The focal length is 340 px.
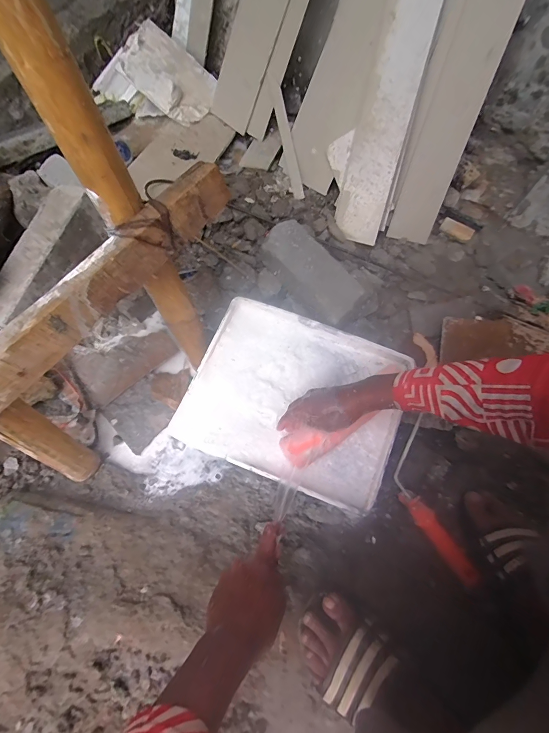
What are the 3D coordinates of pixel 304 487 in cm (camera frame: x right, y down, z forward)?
(4.8, 19.3, 54.8)

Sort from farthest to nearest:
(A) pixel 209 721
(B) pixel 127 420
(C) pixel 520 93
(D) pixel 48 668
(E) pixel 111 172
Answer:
(C) pixel 520 93, (B) pixel 127 420, (D) pixel 48 668, (E) pixel 111 172, (A) pixel 209 721

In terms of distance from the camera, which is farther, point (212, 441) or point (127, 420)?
point (127, 420)

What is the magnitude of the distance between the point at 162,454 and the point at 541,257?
41.08 inches

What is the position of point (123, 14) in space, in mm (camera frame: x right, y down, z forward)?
(-422, -983, 952)

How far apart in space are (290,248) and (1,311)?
0.546 metres

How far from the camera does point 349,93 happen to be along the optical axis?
0.747 m

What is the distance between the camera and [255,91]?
2.846ft

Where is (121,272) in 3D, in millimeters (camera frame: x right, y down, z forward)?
(-189, -116, 423)

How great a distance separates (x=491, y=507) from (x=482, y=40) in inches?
37.25

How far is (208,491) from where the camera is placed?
0.612 meters

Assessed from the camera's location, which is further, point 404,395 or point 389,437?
point 389,437

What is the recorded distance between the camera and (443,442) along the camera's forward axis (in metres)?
0.667

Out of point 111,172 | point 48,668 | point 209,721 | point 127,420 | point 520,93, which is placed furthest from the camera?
point 520,93

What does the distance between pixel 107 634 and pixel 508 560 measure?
0.591 metres

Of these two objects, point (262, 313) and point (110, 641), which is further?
point (262, 313)

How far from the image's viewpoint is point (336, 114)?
2.518 feet

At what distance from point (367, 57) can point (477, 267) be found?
53.9 cm

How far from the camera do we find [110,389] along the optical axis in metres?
0.675

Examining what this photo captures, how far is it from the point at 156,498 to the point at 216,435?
158mm

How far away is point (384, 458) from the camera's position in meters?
0.572

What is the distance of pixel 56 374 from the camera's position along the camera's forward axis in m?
0.689

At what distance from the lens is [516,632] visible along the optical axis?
0.489m
